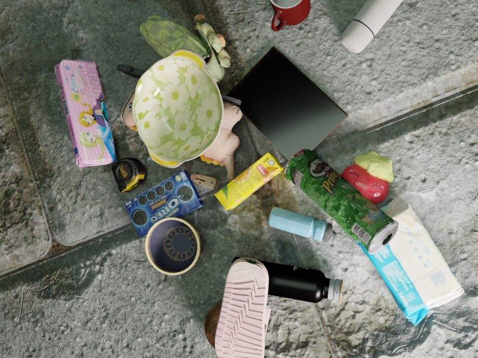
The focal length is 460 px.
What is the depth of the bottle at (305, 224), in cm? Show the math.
Edge pixels: (269, 215), (334, 234)
Real size across the line of sight ≈ 12.9 cm
Apparent size = √((334 − 269)² + (234 − 215)²) = 68 px
Distance = focal length × real size / apparent size = 460 × 12.9 / 68 = 87.3 cm
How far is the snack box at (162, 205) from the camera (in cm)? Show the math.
Edge pixels: (130, 219), (195, 186)
Real size across the line of sight ≈ 14.9 cm
Apparent size = √((195 − 130)² + (219 − 186)²) = 73 px
Distance = focal length × real size / apparent size = 460 × 14.9 / 73 = 93.9 cm
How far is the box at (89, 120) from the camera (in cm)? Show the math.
Edge pixels: (73, 60), (97, 166)
Real size across the line of sight ≈ 23.4 cm
Apparent size = √((97 − 73)² + (166 − 60)²) = 109 px
Distance = focal length × real size / apparent size = 460 × 23.4 / 109 = 98.8 cm
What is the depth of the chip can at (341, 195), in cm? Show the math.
Edge pixels: (292, 157), (388, 241)
Real size across the line of sight ≈ 22.7 cm
Apparent size = √((388 − 292)² + (241 − 157)²) = 128 px
Distance = focal length × real size / apparent size = 460 × 22.7 / 128 = 81.6 cm
